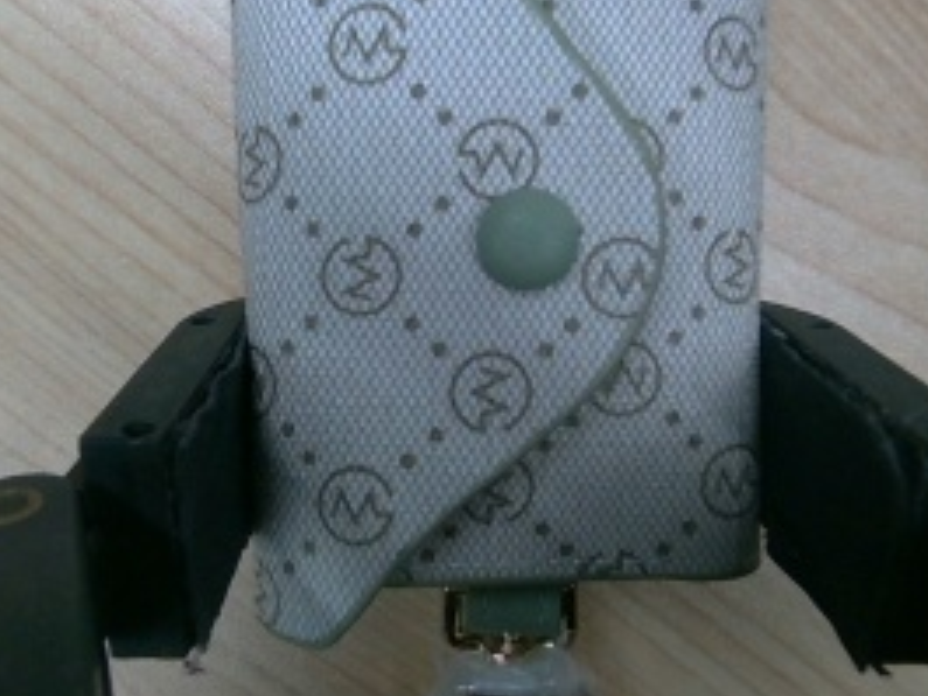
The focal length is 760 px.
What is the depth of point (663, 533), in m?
0.081
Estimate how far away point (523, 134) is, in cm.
7.5
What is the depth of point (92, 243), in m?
0.112
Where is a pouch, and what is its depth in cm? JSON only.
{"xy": [499, 232], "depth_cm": 7.5}
